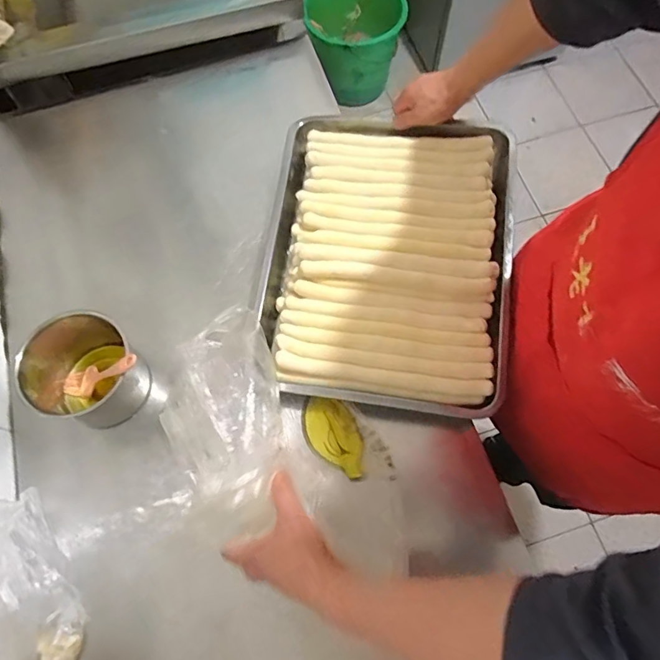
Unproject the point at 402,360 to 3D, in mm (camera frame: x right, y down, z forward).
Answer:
(94, 40, 642)

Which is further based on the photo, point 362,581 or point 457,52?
point 457,52

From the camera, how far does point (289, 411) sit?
67.7 centimetres

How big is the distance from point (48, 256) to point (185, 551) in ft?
1.700

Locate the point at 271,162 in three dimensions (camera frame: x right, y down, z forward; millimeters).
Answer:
(-112, -319, 942)

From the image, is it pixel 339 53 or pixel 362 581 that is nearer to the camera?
pixel 362 581

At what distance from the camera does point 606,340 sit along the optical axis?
1.281 feet

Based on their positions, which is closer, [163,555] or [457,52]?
[163,555]

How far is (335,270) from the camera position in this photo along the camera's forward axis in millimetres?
670

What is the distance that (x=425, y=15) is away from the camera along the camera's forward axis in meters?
1.763

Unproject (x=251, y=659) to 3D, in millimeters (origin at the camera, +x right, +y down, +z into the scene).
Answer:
(-97, 410, 616)

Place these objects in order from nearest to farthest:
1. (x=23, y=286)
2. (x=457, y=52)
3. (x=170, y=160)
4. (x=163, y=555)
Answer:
(x=163, y=555) → (x=23, y=286) → (x=170, y=160) → (x=457, y=52)

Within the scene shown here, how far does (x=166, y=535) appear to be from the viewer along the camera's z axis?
0.693m

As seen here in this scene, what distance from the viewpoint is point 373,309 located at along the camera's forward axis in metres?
0.664

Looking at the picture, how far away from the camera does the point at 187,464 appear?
25.14 inches

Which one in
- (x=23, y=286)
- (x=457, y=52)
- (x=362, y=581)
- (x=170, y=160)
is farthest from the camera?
(x=457, y=52)

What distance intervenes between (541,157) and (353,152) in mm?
1345

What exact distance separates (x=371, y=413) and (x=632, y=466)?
0.317 metres

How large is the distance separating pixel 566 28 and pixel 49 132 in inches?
32.56

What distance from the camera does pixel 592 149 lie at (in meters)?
1.754

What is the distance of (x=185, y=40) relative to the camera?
93.6cm

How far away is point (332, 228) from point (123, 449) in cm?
43.7
